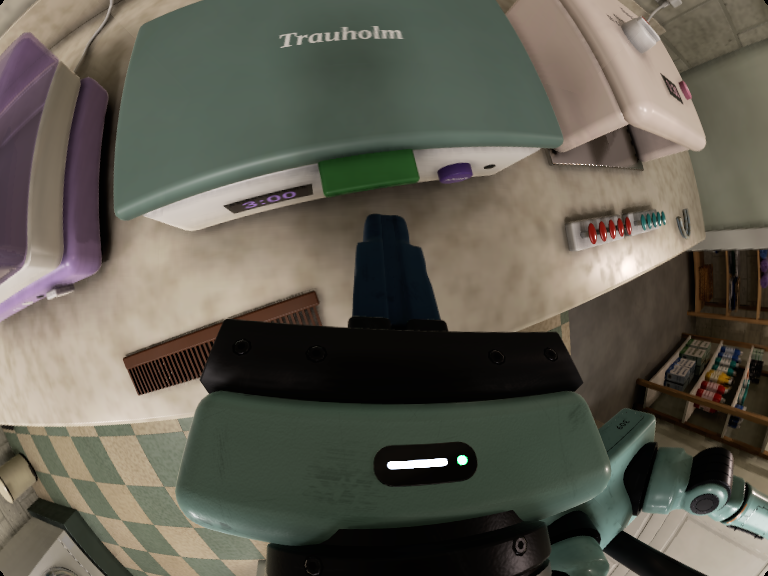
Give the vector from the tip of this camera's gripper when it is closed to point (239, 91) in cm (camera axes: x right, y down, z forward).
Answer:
(-6.4, -6.1, -5.5)

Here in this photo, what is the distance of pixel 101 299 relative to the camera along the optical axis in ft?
0.49

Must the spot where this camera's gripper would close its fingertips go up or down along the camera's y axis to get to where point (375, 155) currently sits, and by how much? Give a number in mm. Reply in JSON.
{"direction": "up", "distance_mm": 32}

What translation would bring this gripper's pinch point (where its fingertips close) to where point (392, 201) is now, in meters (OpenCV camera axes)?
(0.007, -0.034, 0.044)

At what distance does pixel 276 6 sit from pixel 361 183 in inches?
4.79

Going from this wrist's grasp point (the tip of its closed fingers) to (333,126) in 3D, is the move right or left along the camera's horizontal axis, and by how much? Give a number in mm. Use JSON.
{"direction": "left", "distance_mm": 21}

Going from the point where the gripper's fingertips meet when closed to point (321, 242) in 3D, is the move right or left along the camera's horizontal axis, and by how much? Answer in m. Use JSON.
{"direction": "left", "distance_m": 0.041}

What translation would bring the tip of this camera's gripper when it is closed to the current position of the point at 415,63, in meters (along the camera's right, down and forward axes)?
(0.016, -0.085, -0.039)

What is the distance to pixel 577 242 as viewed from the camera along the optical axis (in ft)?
0.72

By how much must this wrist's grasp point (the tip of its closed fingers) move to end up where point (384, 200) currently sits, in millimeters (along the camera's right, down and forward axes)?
(1, -34, 43)

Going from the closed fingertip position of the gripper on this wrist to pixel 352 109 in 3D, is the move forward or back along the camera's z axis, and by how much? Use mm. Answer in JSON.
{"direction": "back", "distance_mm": 44}

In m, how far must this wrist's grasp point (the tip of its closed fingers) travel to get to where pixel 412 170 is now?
0.04

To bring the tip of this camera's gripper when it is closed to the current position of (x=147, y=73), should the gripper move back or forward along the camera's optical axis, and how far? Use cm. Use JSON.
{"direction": "back", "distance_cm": 6.9}

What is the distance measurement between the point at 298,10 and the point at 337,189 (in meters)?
0.11

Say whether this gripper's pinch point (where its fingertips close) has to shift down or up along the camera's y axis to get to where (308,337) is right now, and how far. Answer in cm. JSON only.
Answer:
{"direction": "down", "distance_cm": 3.8}

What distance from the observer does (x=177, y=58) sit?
0.09 meters

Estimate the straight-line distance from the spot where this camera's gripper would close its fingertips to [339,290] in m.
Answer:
0.06

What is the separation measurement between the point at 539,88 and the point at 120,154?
0.23m

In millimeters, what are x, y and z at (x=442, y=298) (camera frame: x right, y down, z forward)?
(43, 8, 206)

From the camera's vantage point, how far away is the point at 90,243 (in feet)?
0.41
